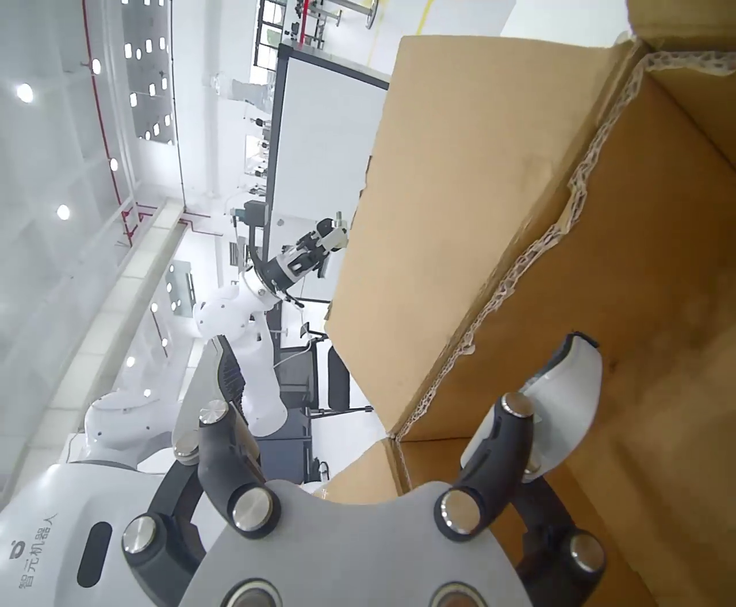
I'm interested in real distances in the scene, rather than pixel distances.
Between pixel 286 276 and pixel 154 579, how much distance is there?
42.0cm

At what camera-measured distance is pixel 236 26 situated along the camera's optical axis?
357.2 cm

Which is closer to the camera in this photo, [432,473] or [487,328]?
[487,328]

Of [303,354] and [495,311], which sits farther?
[303,354]

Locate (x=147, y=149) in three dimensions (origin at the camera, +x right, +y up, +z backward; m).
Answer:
(-3.563, 2.635, -4.475)

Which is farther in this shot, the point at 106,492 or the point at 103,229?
the point at 103,229

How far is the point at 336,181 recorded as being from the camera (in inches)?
27.65

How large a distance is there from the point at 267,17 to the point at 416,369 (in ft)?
17.283

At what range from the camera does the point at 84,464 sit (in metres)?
0.385

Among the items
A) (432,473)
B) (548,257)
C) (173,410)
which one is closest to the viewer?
(548,257)

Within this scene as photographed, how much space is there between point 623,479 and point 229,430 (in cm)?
27.2

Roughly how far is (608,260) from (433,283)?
0.284 ft

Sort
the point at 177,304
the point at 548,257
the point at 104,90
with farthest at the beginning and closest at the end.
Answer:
the point at 177,304 > the point at 104,90 > the point at 548,257

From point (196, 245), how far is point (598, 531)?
240.04 inches

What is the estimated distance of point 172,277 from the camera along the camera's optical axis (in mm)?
5081

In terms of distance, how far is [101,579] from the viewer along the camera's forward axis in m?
0.281

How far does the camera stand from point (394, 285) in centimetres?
19.4

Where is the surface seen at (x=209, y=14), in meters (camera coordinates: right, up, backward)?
(-2.049, 3.955, -3.435)

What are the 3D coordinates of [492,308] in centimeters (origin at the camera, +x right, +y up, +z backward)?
(6.5, -0.1, -14.1)

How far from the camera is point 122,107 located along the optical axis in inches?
154.94

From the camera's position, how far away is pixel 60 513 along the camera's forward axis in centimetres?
30.1

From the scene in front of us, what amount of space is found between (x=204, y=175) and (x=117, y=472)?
5636mm

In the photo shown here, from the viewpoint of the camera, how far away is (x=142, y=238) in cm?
464.2
